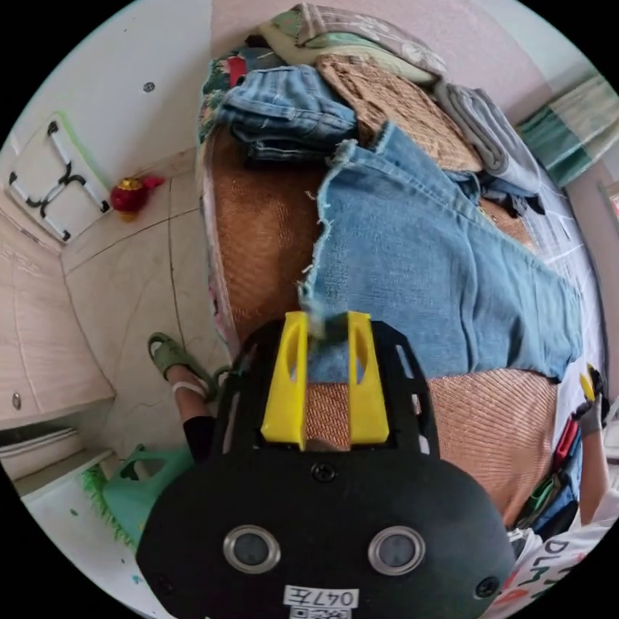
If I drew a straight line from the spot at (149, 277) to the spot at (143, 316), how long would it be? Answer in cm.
27.7cm
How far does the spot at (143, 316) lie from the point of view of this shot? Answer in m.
1.150m
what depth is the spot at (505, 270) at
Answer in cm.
44.0cm
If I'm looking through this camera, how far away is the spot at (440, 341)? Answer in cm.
36.5cm
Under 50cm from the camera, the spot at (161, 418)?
No
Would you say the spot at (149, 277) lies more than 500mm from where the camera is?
Yes
